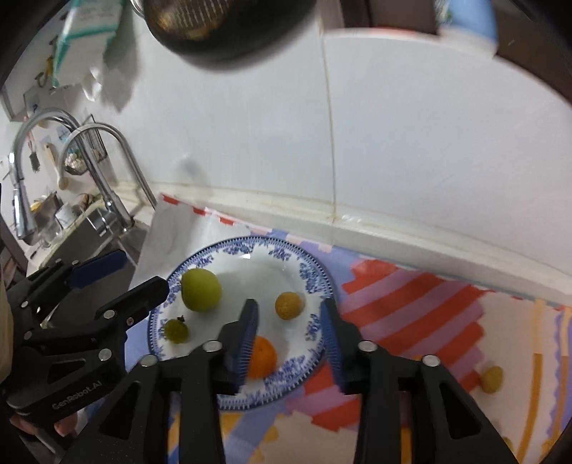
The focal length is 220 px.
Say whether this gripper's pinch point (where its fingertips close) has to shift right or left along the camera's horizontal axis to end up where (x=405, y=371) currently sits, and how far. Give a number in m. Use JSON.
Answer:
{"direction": "right", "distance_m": 0.040}

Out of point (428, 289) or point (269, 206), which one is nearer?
point (428, 289)

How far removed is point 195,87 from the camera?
0.207 m

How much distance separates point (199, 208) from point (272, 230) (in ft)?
0.400

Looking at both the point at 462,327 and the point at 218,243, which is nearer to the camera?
the point at 462,327

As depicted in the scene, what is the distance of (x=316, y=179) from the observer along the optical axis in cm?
23.8

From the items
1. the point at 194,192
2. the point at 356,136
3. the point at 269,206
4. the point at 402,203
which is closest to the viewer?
the point at 356,136

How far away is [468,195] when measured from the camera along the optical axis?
0.514 ft

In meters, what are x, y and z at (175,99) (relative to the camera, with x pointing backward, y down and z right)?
(-0.231, -0.209, -0.162)

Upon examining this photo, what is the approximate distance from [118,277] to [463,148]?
1.822 feet

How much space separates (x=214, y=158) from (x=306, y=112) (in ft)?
0.526

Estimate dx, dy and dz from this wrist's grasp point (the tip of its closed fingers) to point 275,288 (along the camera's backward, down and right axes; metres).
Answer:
(-0.121, 0.013, -0.017)

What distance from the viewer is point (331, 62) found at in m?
0.137

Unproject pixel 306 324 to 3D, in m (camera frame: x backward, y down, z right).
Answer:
(-0.208, 0.079, 0.017)

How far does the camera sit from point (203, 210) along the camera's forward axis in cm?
32.3

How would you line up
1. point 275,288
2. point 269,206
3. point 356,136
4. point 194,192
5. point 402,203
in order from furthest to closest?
point 194,192
point 269,206
point 275,288
point 402,203
point 356,136

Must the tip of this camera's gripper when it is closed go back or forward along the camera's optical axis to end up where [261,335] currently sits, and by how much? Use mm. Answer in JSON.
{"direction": "forward", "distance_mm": 82}

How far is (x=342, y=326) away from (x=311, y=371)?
0.110 meters

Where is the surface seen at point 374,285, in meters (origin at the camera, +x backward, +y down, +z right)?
(-0.235, 0.045, 0.097)

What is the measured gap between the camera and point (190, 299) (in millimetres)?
215

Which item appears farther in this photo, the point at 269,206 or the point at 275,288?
the point at 269,206

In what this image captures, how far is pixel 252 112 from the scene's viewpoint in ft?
0.683

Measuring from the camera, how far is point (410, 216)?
211 millimetres

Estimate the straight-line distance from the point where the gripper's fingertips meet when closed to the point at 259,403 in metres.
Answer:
0.105

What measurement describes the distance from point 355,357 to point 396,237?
18.9 centimetres

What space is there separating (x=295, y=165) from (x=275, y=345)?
19.4cm

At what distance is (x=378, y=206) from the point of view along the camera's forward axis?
22.4cm
